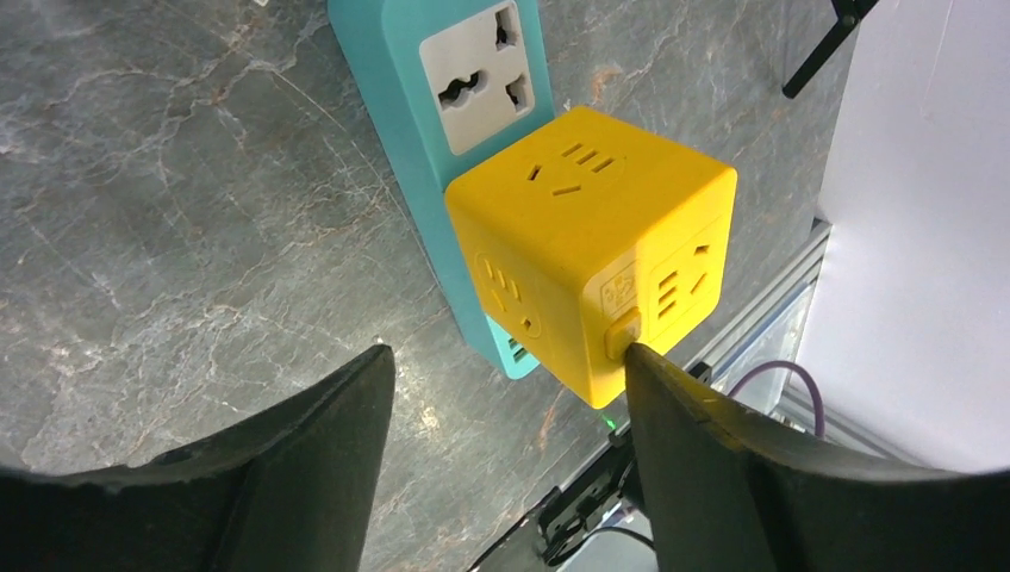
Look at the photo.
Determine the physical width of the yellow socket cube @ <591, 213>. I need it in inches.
3.0 inches
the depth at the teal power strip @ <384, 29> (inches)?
4.8 inches
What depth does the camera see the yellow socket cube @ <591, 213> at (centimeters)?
12.9 centimeters
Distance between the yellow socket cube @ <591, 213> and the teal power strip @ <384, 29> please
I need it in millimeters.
67 millimeters
